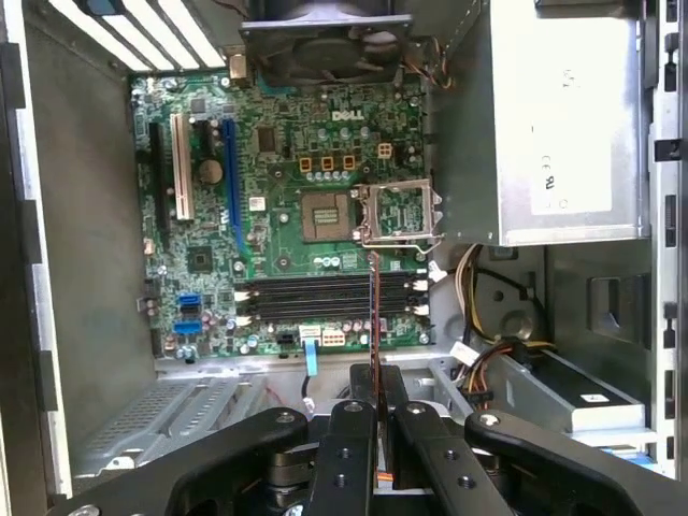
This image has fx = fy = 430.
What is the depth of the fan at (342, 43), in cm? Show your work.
Physical span: about 9.1 cm
Endpoints: (246, 43), (404, 43)
Apparent span = 404 - 246 = 158 px
Distance = focal length * physical span / apparent span = 430 * 9.1 / 158 = 24.8 cm
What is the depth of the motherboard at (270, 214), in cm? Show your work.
Physical span: about 24.4 cm
Endpoints: (143, 219), (431, 208)
Apparent span = sqrt((431 - 143)^2 + (219 - 208)^2) = 288 px
Distance = focal length * physical span / apparent span = 430 * 24.4 / 288 = 36.4 cm
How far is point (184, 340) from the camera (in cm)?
37.1
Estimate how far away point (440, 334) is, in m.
0.385
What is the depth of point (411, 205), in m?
0.366
